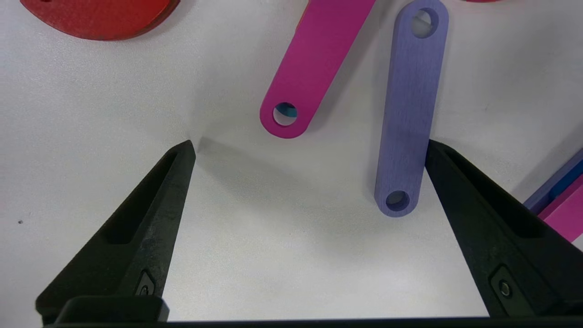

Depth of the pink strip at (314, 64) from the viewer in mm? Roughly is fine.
109 millimetres.
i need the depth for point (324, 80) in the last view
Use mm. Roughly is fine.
111 millimetres.
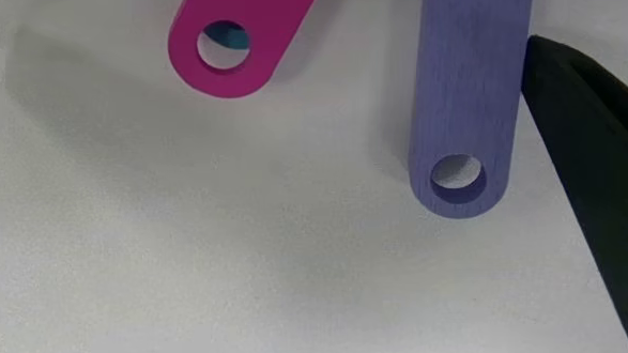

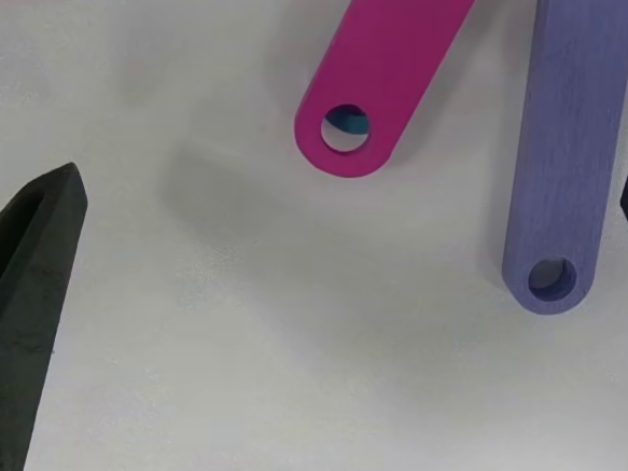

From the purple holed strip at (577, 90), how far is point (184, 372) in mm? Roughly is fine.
103 millimetres.
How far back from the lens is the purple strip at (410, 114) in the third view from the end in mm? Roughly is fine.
117 millimetres.
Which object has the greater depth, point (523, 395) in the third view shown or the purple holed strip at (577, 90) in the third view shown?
Point (523, 395) in the third view shown.
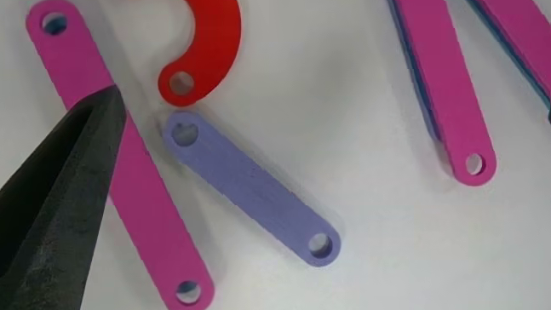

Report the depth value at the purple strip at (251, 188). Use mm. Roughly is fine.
222 millimetres.
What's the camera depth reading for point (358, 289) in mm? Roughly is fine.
236 millimetres.
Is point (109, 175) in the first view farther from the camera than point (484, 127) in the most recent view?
Nope.
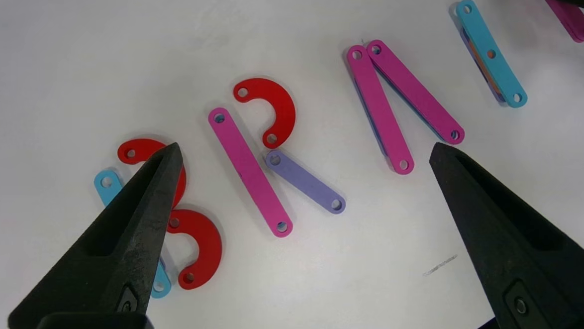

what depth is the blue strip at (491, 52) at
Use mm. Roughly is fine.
324 millimetres.
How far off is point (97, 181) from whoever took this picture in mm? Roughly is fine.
272 millimetres.
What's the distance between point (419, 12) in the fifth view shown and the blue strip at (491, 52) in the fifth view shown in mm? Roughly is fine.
82 millimetres.
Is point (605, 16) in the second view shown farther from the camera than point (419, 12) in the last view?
Nope.
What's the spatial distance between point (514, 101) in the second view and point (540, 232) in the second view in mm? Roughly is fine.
34 millimetres.
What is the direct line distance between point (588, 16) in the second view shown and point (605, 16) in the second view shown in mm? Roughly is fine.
3 millimetres.
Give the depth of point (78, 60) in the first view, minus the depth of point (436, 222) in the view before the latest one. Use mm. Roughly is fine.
-124 millimetres.
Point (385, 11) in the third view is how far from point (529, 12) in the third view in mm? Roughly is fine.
31 millimetres.
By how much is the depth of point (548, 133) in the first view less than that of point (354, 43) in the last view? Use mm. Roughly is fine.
189 millimetres.
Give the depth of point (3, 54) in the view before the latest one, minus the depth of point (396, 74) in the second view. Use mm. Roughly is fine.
75 millimetres.
